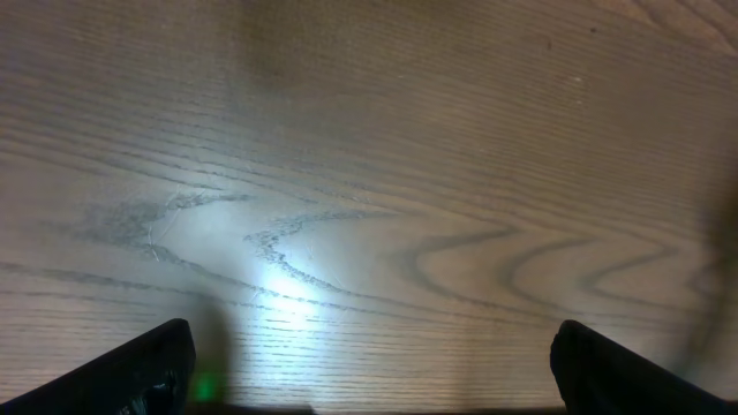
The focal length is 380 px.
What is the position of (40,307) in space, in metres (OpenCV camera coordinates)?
(-0.221, 0.066, 0.248)

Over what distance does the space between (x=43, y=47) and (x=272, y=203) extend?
152mm

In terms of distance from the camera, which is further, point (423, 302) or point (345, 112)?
point (423, 302)

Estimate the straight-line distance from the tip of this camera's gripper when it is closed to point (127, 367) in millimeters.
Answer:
52

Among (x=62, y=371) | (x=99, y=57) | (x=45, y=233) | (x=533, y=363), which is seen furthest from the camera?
(x=533, y=363)

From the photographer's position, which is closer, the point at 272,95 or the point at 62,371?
the point at 272,95

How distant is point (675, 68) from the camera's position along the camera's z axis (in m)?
0.31

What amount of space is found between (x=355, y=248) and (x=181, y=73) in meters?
0.17

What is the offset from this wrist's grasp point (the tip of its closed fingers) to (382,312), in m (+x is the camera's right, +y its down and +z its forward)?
(0.010, 0.055, 0.221)

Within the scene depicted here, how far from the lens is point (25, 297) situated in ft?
0.80

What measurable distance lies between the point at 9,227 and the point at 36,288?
0.143ft

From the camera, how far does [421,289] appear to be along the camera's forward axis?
318 millimetres

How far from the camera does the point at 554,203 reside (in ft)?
1.06

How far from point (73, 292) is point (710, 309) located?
0.62m

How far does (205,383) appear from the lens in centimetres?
29.7

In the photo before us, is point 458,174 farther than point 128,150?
Yes

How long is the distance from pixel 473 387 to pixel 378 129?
10.87 inches

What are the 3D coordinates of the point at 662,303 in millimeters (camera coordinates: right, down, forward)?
(315, 103, 401)

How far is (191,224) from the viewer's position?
0.25m

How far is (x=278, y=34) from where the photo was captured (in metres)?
0.23

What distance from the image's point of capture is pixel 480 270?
1.071 feet

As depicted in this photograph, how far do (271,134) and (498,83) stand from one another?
168 mm

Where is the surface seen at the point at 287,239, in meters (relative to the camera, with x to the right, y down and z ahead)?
(-0.061, 0.022, 0.274)

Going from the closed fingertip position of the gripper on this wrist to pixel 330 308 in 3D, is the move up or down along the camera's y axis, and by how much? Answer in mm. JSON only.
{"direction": "down", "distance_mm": 47}

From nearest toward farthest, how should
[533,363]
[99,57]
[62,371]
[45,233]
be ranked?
[99,57] → [45,233] → [62,371] → [533,363]

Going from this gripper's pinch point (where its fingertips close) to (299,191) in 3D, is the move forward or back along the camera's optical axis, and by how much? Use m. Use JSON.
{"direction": "forward", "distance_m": 0.170}

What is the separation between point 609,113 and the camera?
307mm
